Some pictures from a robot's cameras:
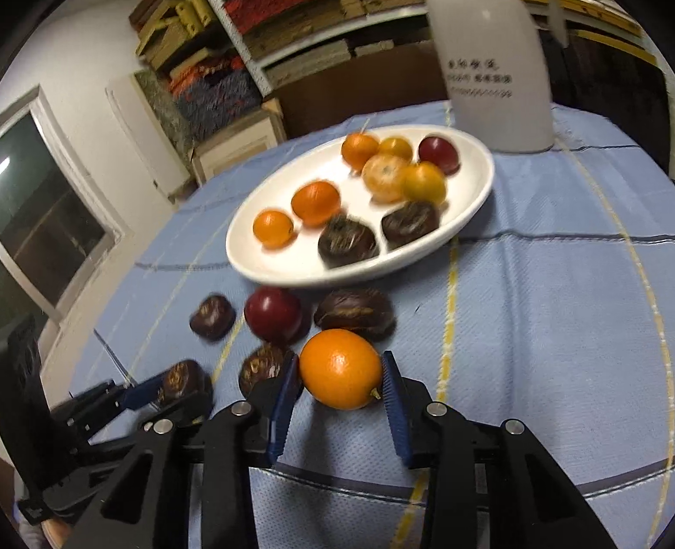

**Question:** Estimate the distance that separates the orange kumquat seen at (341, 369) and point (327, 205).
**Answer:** 15.0 centimeters.

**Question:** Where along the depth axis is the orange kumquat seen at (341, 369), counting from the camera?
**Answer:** 10.9 centimeters.

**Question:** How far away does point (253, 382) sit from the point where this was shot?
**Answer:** 13.7 centimeters.

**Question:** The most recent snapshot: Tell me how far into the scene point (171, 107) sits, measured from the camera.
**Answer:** 114.3 centimeters.

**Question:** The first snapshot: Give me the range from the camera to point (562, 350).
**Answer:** 9.9 centimeters.

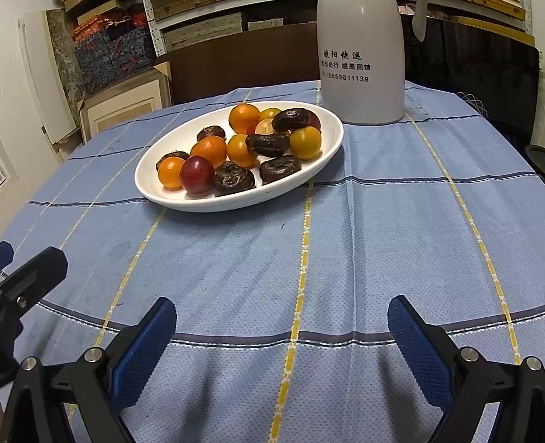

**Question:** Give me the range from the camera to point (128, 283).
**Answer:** 20.9 centimeters.

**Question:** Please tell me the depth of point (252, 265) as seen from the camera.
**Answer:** 20.5 centimeters.

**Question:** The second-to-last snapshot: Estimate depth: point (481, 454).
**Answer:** 5.6 centimeters.

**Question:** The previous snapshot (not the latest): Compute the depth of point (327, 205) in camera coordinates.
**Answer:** 22.2 centimeters.

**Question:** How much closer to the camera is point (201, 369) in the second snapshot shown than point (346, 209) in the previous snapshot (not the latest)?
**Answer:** 10.4 centimeters.

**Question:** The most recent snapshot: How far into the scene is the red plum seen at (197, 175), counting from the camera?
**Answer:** 25.2 centimeters.

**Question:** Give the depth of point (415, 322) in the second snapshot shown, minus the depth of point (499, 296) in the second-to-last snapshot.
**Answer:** -5.2 centimeters.

